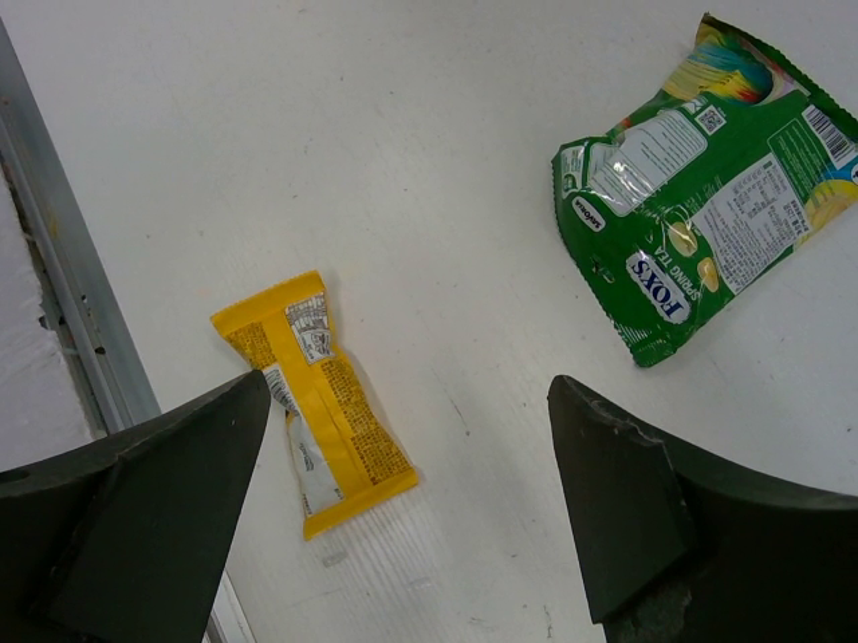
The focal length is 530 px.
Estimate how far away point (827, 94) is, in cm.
28.2
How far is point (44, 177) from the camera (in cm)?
37.3
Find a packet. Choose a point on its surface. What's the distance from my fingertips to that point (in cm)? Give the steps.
Where the fingertips would meet: pixel (407, 388), depth: about 14.9 cm
Packet: pixel (680, 204), depth: about 26.7 cm
Forward = object depth - fingertip depth = 26.7 - 14.9 = 11.8 cm
Right of the fingertips: about 13.5 cm
Down from the fingertips: about -8.1 cm
Distance = sqrt(forward^2 + right^2 + down^2) = sqrt(11.8^2 + 13.5^2 + (-8.1)^2) = 19.7 cm
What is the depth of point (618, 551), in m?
0.10
